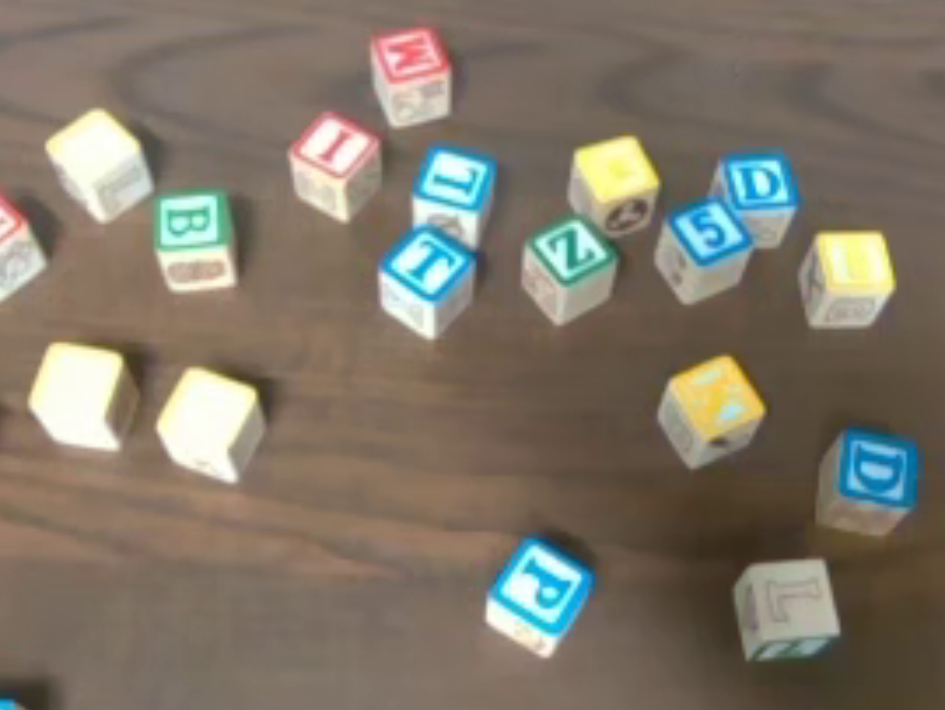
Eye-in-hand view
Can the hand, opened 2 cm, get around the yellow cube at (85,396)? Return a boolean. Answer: False
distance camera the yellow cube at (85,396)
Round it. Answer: Approximately 44 cm
